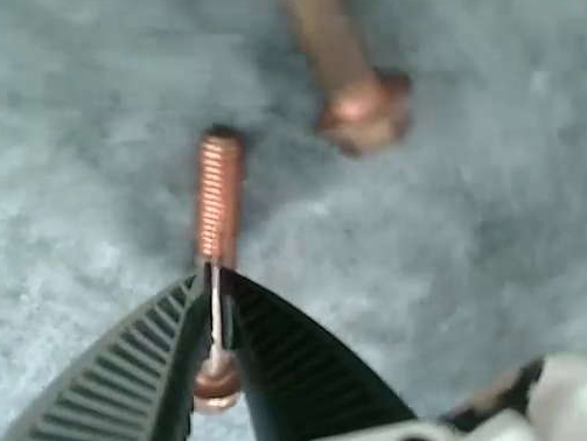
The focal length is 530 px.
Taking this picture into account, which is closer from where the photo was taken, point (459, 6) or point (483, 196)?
point (459, 6)

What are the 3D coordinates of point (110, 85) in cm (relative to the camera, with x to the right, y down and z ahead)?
(-3.4, -2.5, 9.6)

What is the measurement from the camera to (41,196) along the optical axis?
4.12 inches

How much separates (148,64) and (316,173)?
41 millimetres

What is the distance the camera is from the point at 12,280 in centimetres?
11.2

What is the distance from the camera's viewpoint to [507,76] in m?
0.112

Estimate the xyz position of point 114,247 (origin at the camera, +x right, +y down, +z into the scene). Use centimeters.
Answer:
(-3.9, 0.6, 11.4)

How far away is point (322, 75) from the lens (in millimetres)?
88

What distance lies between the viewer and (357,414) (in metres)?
0.083

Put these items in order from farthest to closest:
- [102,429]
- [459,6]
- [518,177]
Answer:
[518,177] > [459,6] > [102,429]

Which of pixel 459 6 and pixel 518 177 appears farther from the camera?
pixel 518 177

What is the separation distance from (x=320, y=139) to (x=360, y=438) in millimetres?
59

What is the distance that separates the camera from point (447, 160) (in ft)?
0.391

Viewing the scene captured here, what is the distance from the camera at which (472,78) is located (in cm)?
10.9

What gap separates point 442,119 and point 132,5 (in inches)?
2.58

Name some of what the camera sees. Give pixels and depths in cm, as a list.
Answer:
- copper bolt [219,190]: 10.5 cm

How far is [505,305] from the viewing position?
0.489ft

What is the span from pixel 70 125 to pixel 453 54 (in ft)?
0.248
